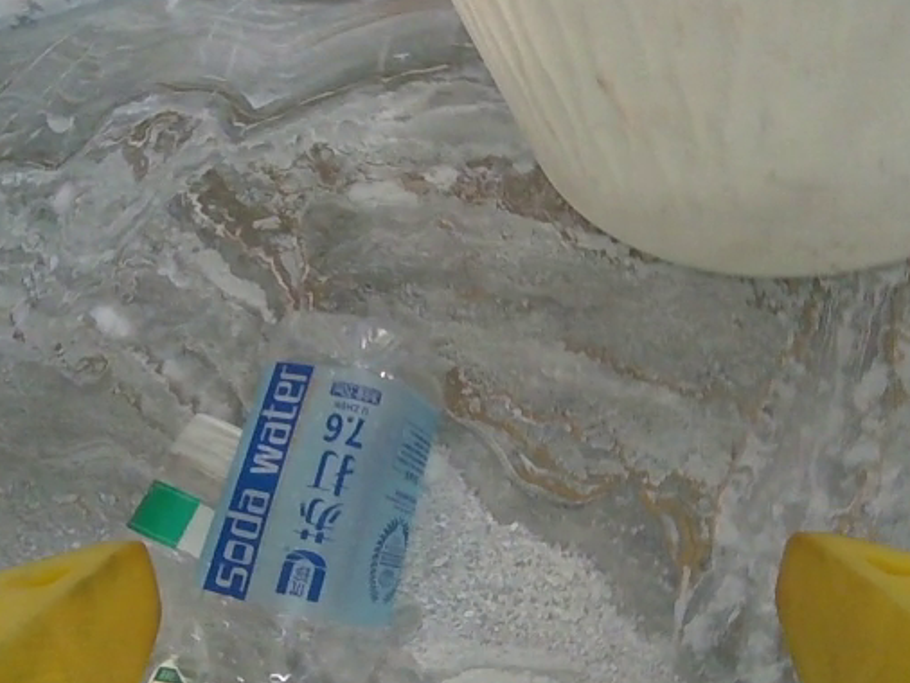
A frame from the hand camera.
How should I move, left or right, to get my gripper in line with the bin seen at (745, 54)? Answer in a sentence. Relative to my fingers, the bin seen at (745, 54) is on my right.
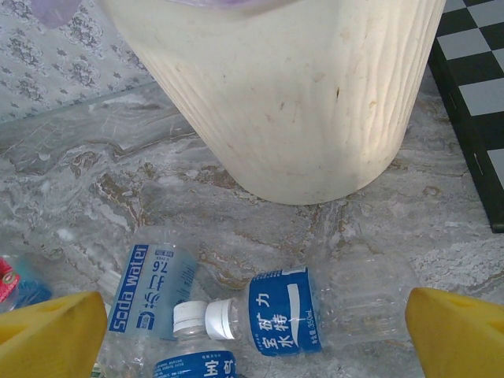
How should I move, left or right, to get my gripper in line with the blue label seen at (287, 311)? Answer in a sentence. Relative to my fingers, the blue label seen at (287, 311) is on my right.
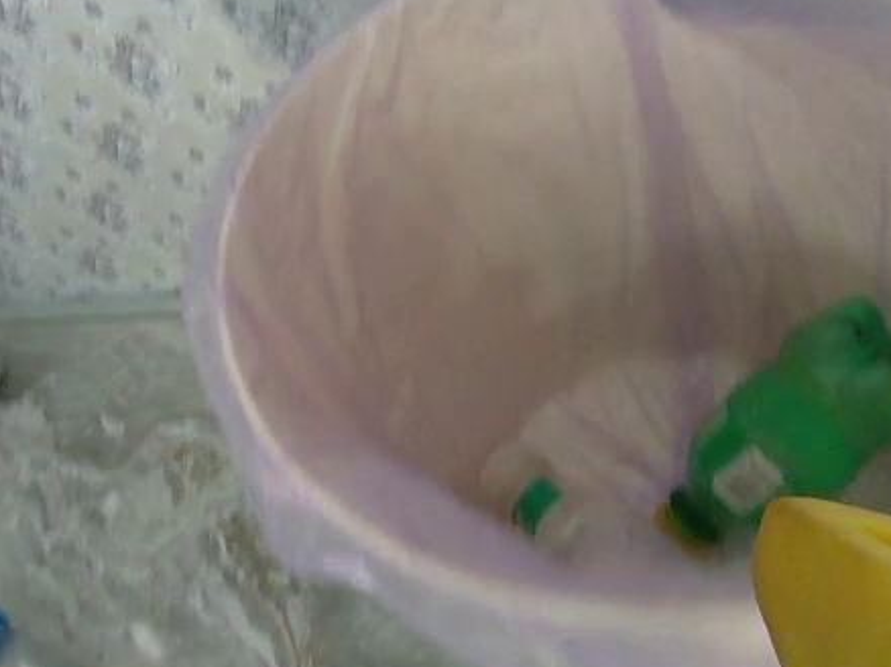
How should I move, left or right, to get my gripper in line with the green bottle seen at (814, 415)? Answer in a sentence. Relative to my fingers, the green bottle seen at (814, 415) is on my right.
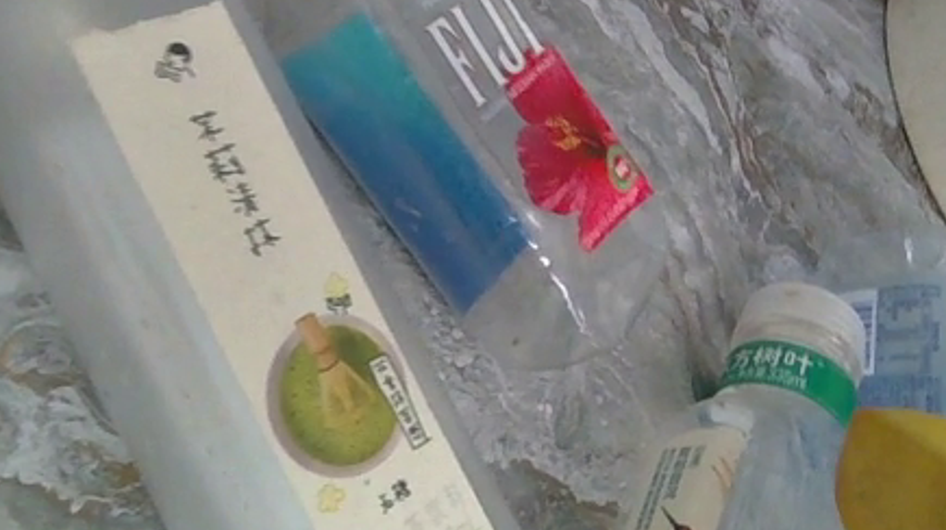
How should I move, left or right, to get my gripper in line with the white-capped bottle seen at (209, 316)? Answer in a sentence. Relative to my fingers, the white-capped bottle seen at (209, 316) is on my left.
